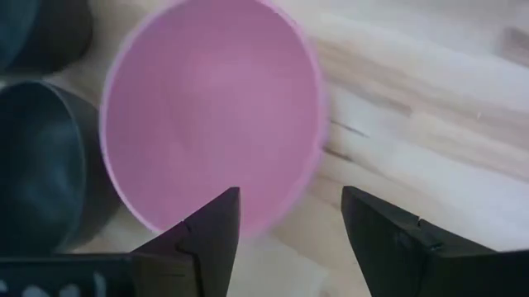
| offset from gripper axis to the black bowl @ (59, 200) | 206 mm to the left and 79 mm down |
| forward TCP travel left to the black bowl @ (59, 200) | 124 mm |
